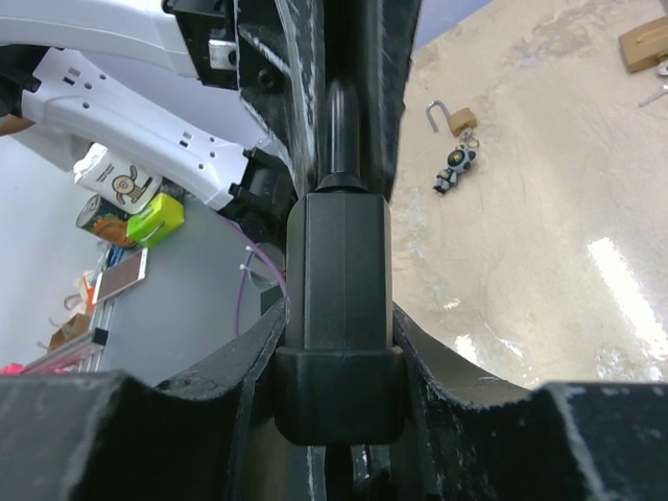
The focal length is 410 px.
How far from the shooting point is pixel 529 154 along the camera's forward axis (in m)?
0.433

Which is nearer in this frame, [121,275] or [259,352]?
[259,352]

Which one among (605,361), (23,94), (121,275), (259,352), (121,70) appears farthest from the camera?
(121,275)

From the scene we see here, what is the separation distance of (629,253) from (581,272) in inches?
1.54

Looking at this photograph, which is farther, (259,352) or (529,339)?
(529,339)

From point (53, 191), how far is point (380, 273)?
2816mm

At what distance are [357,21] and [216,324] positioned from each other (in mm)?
546

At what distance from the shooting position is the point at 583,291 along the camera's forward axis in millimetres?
345

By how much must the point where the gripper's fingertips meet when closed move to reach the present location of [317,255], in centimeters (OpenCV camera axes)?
(-0.4, -1.8, -5.0)

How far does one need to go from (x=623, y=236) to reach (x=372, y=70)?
1.117 ft

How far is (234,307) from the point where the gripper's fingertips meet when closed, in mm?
467

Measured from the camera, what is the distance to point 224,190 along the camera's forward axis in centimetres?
42.7

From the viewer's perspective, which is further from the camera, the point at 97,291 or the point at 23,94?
the point at 97,291

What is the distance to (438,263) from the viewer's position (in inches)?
17.21

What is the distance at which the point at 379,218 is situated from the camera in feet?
0.337

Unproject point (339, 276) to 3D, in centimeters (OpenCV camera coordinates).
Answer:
(-0.1, 0.5, 9.8)

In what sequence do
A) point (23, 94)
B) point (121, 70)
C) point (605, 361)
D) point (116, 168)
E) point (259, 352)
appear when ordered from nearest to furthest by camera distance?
point (259, 352) < point (605, 361) < point (23, 94) < point (121, 70) < point (116, 168)

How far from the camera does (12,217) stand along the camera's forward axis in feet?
7.085

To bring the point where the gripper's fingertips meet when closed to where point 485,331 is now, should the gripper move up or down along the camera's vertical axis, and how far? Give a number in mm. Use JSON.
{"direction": "down", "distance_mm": 51}

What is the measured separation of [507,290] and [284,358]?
1.109 feet

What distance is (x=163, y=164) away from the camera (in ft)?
1.337

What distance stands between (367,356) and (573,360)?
0.306m

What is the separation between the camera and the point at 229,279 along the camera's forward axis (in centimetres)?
62.2

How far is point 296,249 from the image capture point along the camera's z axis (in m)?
0.104

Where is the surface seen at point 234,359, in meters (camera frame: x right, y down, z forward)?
(-0.024, 0.023, 0.091)

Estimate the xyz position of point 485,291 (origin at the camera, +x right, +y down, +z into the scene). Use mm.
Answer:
(138, 34, 394)

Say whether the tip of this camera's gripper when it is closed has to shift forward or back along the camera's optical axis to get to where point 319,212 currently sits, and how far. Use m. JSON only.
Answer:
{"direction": "back", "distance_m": 0.049}
